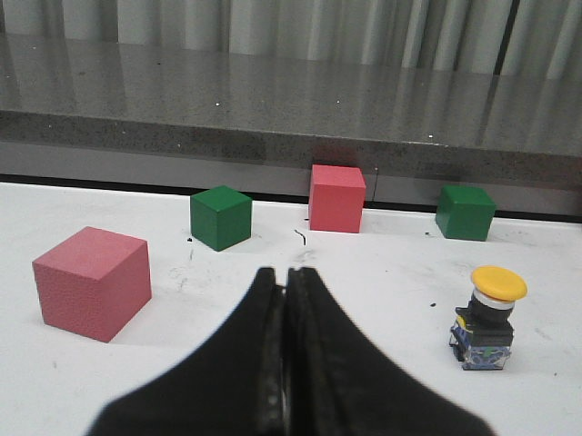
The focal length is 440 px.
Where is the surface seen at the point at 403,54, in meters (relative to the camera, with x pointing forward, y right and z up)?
(1.121, 0.279, 0.360)

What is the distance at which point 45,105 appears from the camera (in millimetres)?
572

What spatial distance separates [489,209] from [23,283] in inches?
18.92

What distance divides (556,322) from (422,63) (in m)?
0.873

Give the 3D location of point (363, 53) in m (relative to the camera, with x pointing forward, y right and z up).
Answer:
(1.110, 0.177, 0.359)

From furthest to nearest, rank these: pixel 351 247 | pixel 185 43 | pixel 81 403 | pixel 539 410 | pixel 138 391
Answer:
pixel 185 43 > pixel 351 247 > pixel 539 410 > pixel 81 403 > pixel 138 391

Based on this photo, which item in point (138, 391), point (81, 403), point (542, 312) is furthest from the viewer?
point (542, 312)

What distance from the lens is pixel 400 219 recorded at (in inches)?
22.32

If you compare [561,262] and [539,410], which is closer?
[539,410]

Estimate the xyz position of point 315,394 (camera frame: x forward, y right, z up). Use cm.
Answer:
(6.9, 0.4, -3.0)

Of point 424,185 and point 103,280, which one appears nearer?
point 103,280

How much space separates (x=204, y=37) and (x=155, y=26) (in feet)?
0.406

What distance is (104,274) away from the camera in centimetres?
32.3

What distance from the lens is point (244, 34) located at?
109.7cm

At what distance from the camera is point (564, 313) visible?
419 millimetres

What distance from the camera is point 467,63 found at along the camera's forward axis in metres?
1.135

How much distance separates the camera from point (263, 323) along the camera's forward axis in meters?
0.090

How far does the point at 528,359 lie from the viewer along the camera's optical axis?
0.362 meters

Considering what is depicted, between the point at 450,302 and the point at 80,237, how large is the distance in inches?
13.05

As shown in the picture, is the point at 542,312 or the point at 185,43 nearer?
the point at 542,312

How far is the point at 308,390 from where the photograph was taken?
7.4cm

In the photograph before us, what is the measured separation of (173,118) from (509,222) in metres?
0.450

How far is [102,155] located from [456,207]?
43.9 cm
